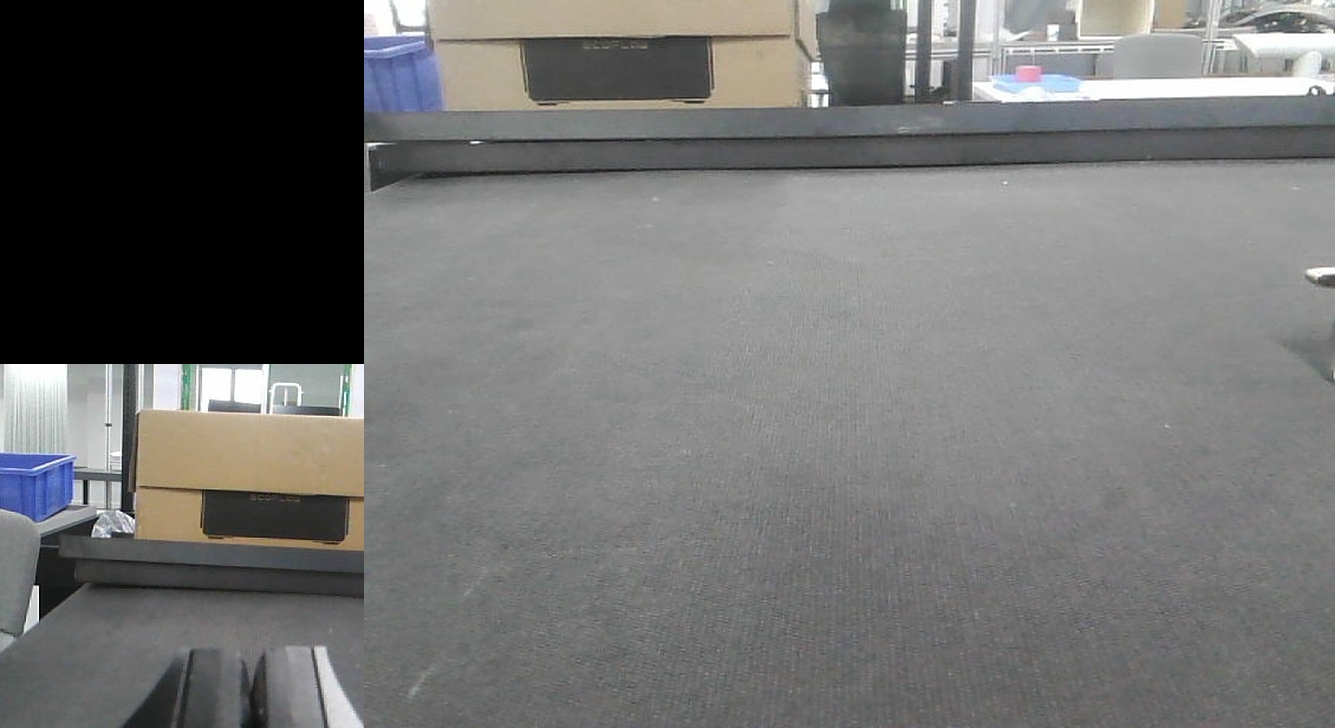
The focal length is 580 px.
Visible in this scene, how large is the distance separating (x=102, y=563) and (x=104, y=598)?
0.07 metres

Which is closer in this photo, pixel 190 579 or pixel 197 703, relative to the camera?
pixel 197 703

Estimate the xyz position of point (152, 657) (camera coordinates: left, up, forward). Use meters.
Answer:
(0.033, -0.129, 0.691)

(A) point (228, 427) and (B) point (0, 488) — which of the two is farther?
(B) point (0, 488)

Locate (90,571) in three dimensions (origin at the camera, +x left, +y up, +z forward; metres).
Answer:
(0.148, -0.041, 0.977)

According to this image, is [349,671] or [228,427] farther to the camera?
[228,427]

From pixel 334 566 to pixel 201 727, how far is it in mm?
865

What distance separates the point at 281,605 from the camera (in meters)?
0.89

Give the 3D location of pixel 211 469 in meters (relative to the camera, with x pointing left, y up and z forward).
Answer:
(-0.047, 0.124, 0.947)

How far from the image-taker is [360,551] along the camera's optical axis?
910 mm

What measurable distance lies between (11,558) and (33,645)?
513mm

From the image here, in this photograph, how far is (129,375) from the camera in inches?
66.35

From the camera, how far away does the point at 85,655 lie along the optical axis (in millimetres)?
699

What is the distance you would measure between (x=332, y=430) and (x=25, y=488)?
93.8 centimetres

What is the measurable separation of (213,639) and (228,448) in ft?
1.11

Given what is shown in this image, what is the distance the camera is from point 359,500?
36.38 inches

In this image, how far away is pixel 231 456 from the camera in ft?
3.08

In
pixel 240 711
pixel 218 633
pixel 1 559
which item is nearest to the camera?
pixel 240 711

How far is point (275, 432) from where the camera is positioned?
92.6cm

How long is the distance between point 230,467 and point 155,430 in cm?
13.7

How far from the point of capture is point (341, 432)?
0.91 meters

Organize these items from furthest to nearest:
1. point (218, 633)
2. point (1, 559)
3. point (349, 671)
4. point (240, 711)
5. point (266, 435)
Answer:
point (1, 559) > point (266, 435) > point (218, 633) > point (349, 671) > point (240, 711)

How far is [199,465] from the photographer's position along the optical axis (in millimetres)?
949
